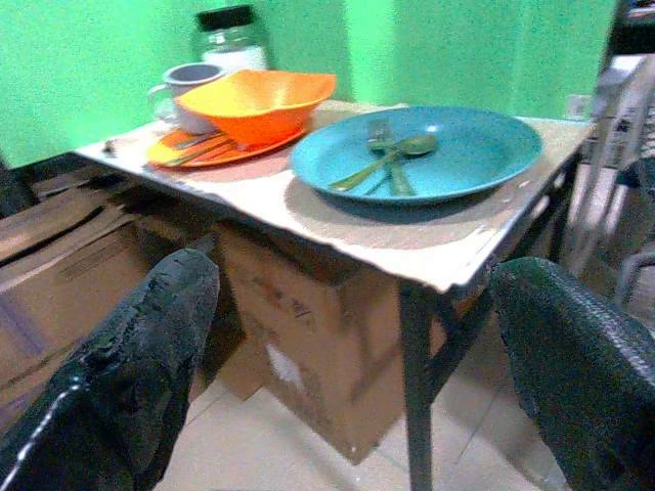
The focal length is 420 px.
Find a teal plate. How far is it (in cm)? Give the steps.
Pixel: (485, 147)
Opposite edges: (291, 155), (537, 155)
Size in pixels = 537 − 291 = 246 px
Physical size ≈ 21.9 cm
Depth = focal length × physical size ÷ size in pixels = 420 × 21.9 ÷ 246 = 37.4 cm
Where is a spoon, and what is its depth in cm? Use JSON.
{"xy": [417, 145], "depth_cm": 41.8}
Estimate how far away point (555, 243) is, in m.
0.843
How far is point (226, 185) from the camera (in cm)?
43.4
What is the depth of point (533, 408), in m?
0.084
